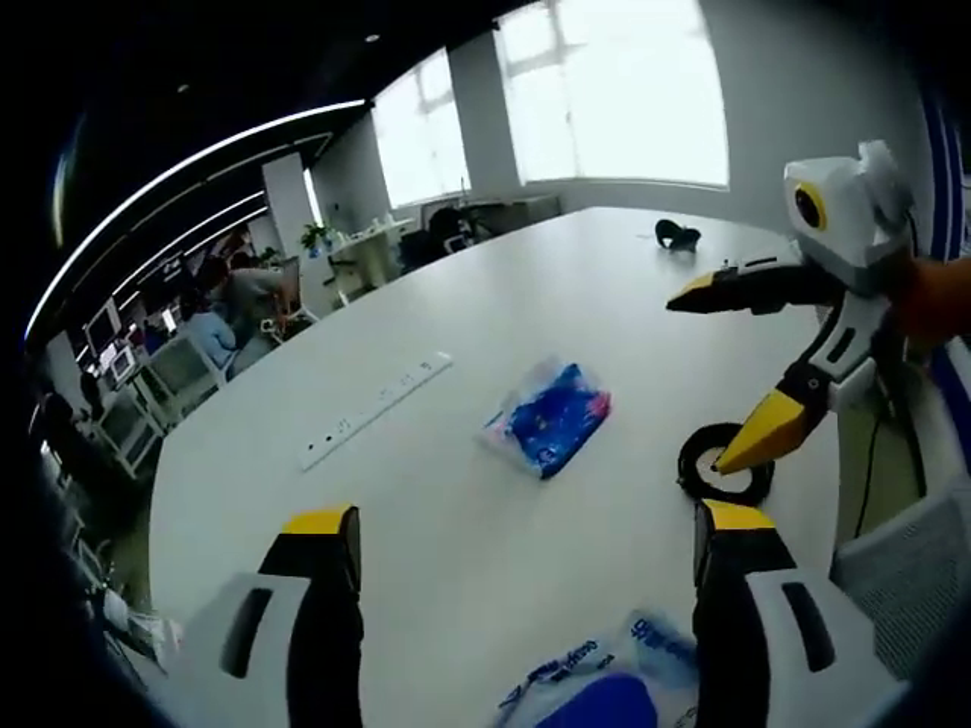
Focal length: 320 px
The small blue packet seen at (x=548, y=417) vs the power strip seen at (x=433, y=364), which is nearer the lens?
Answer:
the small blue packet
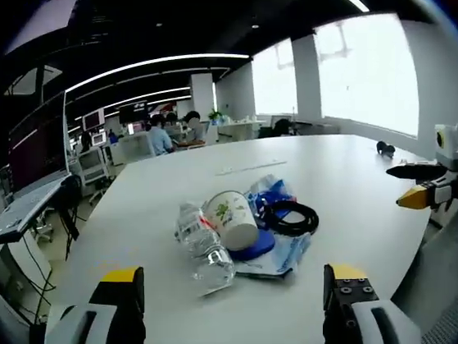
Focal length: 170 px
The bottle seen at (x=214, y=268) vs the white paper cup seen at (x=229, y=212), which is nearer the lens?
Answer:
the bottle
